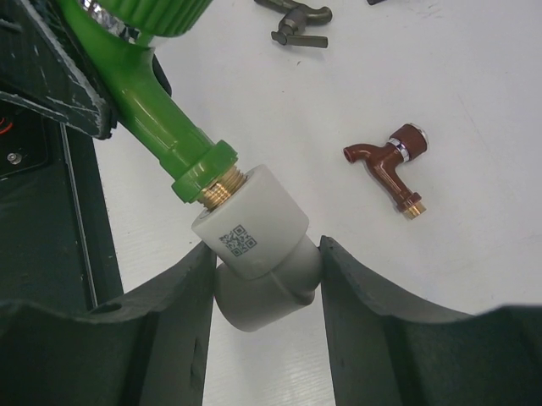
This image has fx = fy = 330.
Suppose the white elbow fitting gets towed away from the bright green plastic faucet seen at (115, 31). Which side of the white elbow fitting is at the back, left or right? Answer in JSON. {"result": "left"}
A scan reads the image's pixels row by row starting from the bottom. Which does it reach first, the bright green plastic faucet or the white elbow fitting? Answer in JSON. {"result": "the white elbow fitting"}
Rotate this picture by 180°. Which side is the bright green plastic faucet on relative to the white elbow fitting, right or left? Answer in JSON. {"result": "right"}
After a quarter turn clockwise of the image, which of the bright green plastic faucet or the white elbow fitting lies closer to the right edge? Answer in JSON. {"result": "the bright green plastic faucet"}
